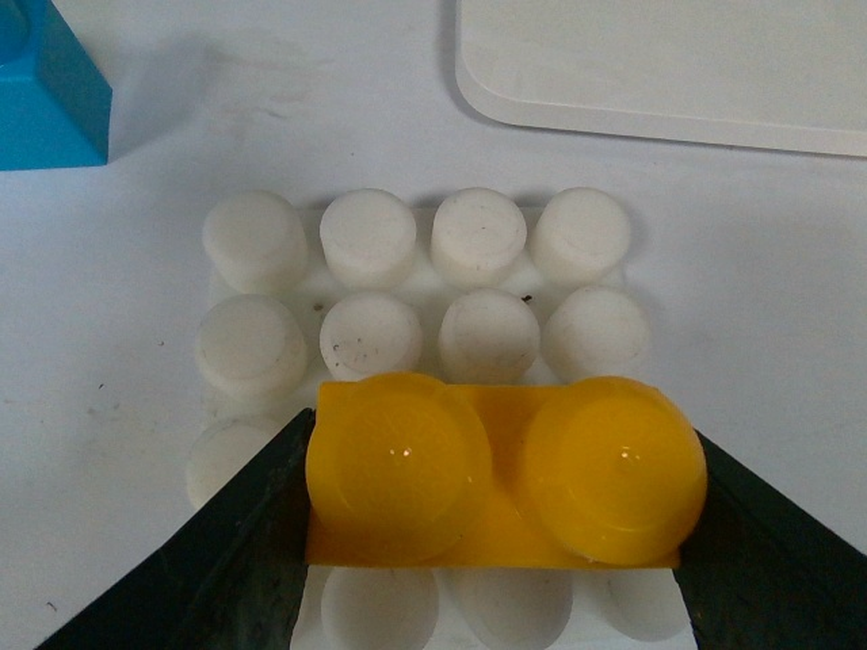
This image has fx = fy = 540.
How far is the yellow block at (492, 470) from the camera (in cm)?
7.7
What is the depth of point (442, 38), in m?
0.21
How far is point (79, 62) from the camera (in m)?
0.16
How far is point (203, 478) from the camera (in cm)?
12.3
